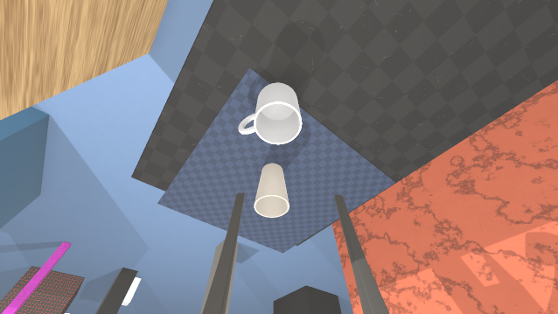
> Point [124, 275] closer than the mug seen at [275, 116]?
no
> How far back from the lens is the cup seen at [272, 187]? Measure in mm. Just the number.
400
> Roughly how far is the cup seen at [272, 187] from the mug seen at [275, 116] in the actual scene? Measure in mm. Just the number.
136
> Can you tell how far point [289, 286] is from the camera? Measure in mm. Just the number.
2503
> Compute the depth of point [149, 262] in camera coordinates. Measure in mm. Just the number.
2097
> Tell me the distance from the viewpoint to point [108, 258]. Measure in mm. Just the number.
2033
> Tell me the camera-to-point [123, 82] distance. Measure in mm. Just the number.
985
